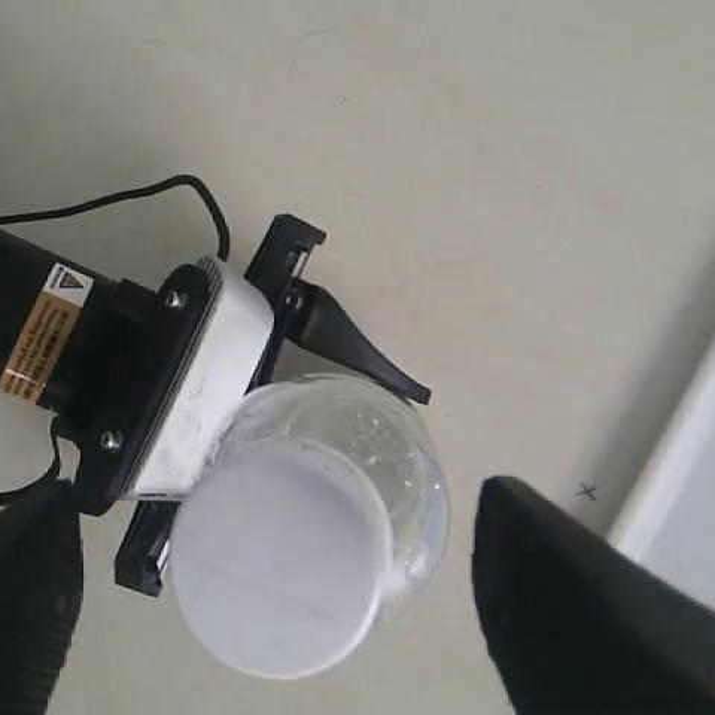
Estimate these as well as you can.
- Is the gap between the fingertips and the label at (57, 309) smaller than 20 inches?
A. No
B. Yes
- B.
